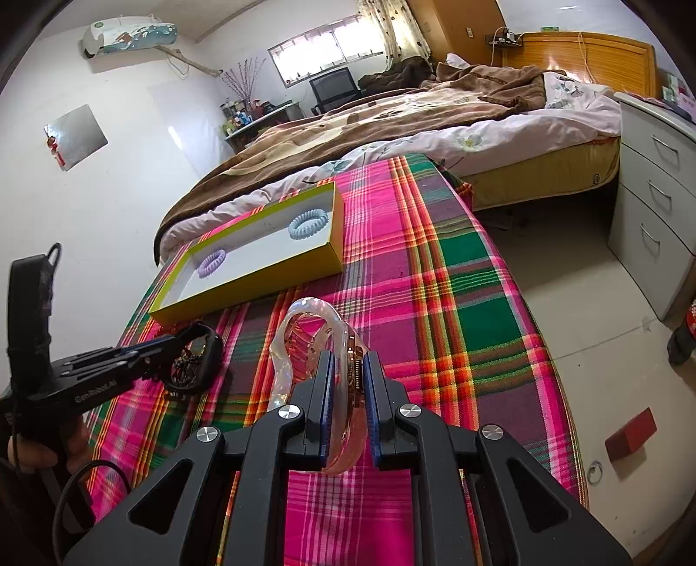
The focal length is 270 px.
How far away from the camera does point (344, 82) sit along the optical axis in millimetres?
2068

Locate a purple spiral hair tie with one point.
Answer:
(212, 263)

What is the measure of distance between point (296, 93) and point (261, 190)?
2347 mm

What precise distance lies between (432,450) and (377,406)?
24 millimetres

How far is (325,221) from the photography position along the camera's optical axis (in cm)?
31.9

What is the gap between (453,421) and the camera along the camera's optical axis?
0.409ft

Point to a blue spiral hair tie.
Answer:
[307, 224]

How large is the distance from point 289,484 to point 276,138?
144.5 cm

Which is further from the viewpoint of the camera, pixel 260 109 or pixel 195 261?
pixel 260 109

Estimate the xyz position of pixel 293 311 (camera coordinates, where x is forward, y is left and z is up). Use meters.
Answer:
(0.136, 0.027, -0.010)

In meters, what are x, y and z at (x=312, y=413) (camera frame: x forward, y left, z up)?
(0.076, 0.010, -0.037)

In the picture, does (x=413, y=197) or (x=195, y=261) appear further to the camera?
(x=195, y=261)

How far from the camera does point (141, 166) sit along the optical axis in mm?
1290

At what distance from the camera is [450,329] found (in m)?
0.165

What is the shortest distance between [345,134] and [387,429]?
3.335ft

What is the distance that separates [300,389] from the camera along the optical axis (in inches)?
3.47

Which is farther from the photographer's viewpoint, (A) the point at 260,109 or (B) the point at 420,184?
(A) the point at 260,109

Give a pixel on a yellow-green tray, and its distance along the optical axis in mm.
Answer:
(260, 278), 249 mm

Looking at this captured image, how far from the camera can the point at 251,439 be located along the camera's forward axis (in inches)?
2.41

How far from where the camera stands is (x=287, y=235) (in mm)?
340
